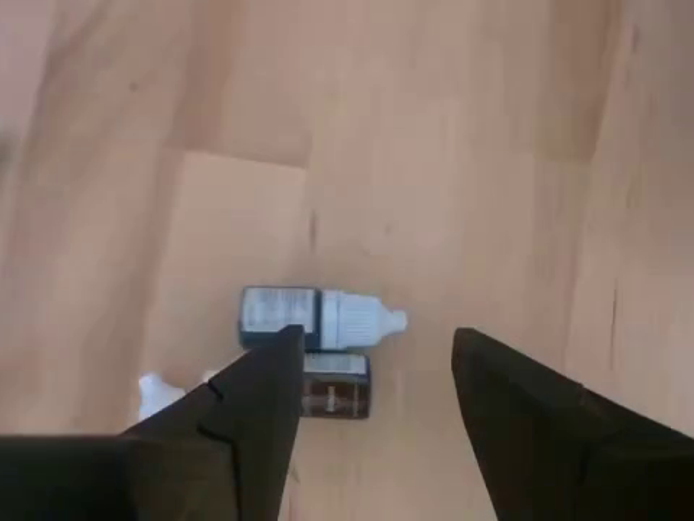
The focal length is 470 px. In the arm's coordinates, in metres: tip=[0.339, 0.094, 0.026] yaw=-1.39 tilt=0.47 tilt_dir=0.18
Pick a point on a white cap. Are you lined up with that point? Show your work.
White cap: at (359, 320)
Going straight down, the gripper lands at: (379, 337)
Error right in the image ≈ -0.006 m
Error up in the image ≈ 0.004 m
Image right, in the arm's axes = (cos(yaw), sin(yaw)) = (cos(-1.39), sin(-1.39)) = (0.180, -0.984)
Image up, in the arm's axes = (-sin(yaw), cos(yaw)) = (0.984, 0.180)
Move = error right · image right + error up · image up = -0.006 · (0.180, -0.984) + 0.004 · (0.984, 0.180) = (0.003, 0.007) m
New position = tip + move = (0.339, 0.094) + (0.003, 0.007) = (0.342, 0.101) m
Length of the move = √(0.003² + 0.007²) = 0.008 m
Lined up (within 0.02 m)? 0.008 < 0.02, so yes
